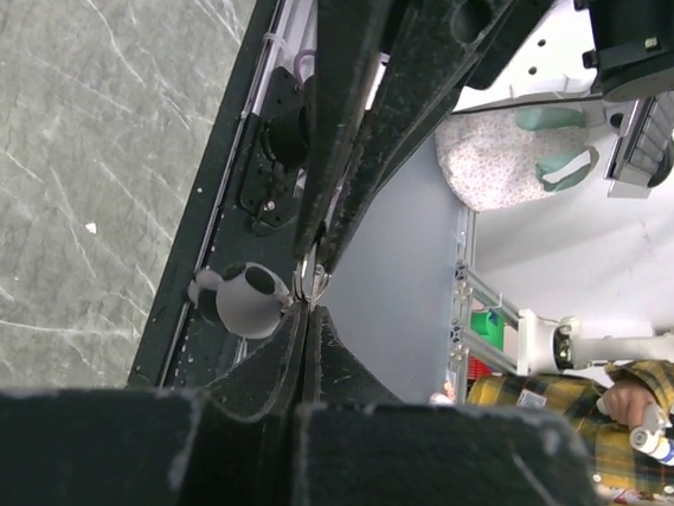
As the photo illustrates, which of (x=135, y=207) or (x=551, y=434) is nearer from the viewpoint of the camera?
(x=551, y=434)

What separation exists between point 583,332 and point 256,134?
85.3 centimetres

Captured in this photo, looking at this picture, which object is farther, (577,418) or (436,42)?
(577,418)

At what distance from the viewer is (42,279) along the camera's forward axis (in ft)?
1.15

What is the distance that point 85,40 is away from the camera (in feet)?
1.32

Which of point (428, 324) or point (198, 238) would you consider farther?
point (428, 324)

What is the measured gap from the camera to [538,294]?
5.943 feet

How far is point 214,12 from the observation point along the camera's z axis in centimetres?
51.9

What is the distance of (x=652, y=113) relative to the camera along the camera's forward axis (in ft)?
1.87

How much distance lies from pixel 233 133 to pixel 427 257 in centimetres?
42.1

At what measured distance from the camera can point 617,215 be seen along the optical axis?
1.28m

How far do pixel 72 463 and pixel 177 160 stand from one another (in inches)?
18.10

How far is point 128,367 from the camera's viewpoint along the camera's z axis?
391mm

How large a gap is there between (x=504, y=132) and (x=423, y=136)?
721 millimetres

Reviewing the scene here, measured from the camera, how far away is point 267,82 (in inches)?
22.05

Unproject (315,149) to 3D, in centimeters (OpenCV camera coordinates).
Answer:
(-0.6, -2.7, 12.1)

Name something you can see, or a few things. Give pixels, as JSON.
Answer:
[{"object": "key", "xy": [314, 283]}]

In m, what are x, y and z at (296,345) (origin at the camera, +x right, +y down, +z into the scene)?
(-0.009, 0.021, 0.106)
